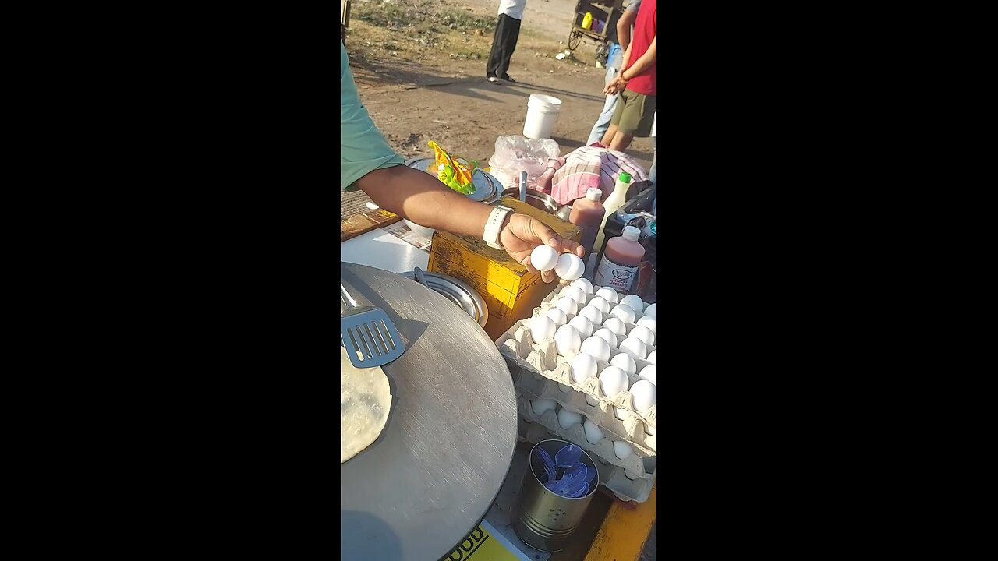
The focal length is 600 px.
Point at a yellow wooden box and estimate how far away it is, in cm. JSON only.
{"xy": [497, 270], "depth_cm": 100.8}
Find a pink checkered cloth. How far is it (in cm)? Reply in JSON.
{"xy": [587, 173], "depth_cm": 149.1}
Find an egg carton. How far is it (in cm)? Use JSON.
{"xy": [562, 370], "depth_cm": 87.5}
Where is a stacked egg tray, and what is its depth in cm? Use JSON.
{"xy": [590, 386], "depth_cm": 85.0}
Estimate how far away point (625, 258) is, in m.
1.115
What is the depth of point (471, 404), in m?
0.733
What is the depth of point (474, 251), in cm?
102.8
